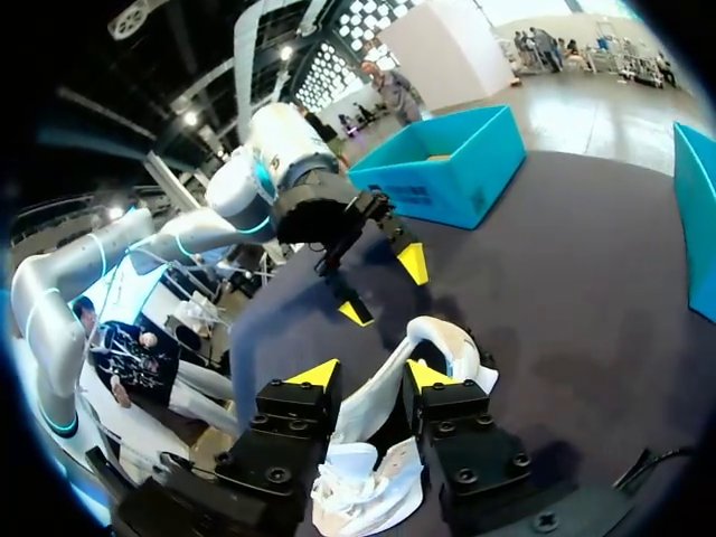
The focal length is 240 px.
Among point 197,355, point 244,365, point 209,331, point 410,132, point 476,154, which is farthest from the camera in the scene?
point 209,331

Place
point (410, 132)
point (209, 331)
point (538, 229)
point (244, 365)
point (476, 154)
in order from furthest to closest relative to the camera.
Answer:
point (209, 331) > point (410, 132) > point (244, 365) > point (476, 154) > point (538, 229)

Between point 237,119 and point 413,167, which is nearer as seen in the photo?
point 413,167

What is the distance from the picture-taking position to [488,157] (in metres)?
0.362

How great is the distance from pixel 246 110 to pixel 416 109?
583.6 centimetres

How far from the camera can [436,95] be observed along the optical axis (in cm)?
437.9

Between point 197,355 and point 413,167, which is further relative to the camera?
point 197,355

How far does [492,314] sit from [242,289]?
3.571m

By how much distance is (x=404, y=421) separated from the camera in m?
0.251

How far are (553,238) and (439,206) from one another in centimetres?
22.0

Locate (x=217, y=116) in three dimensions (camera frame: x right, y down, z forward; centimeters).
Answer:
(-458.9, -465.4, 459.0)

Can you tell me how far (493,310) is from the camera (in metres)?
0.282

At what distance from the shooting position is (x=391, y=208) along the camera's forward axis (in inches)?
9.62

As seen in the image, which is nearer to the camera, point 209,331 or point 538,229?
point 538,229

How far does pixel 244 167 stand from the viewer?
0.284 metres

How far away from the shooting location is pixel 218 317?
3.176 meters

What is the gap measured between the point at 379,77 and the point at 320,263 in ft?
9.461

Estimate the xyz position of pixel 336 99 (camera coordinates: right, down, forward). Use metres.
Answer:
(-1.124, -5.259, 5.534)

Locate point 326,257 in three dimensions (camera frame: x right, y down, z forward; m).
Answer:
(-0.060, -0.022, 0.290)

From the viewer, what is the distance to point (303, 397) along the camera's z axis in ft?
0.248

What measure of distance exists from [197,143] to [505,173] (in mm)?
7735

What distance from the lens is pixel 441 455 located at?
52 millimetres

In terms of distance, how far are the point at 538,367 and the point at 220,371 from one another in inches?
111.01
